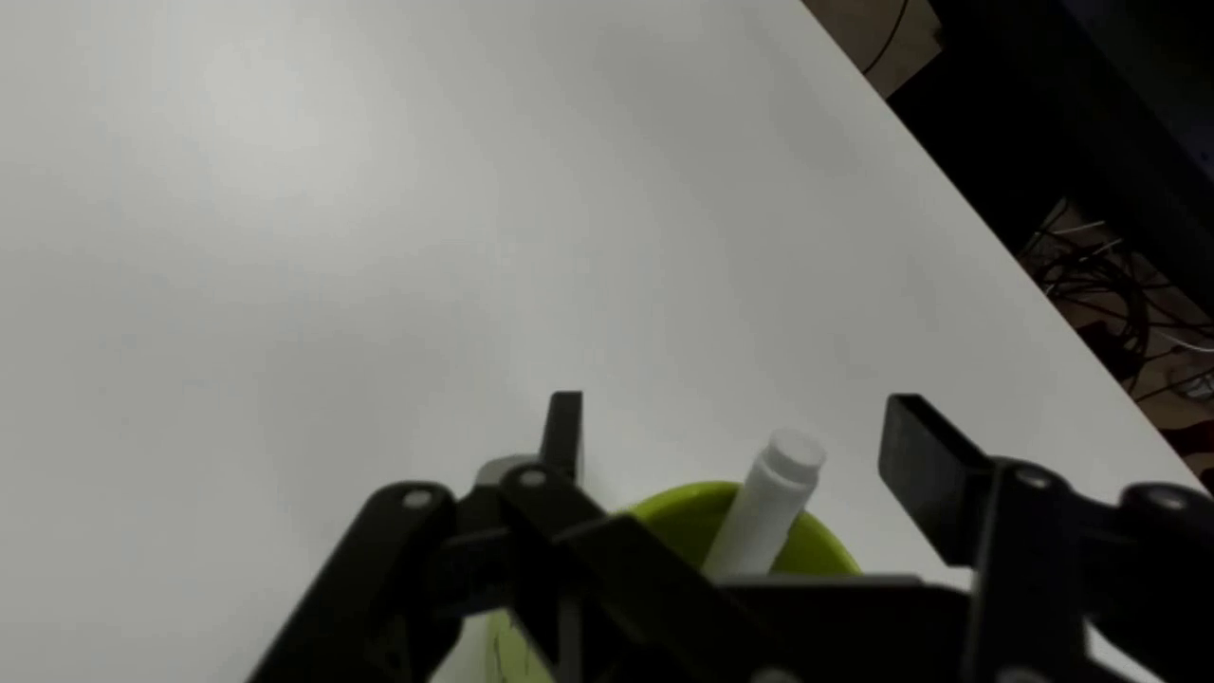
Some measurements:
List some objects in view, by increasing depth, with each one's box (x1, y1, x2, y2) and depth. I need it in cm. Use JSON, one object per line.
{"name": "white marker", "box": [703, 429, 826, 580], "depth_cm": 14.9}
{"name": "green cup", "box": [486, 482, 860, 683], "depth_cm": 17.2}
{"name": "black monitor", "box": [891, 0, 1214, 314], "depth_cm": 36.9}
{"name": "black cable", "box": [1034, 244, 1151, 392], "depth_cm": 125.3}

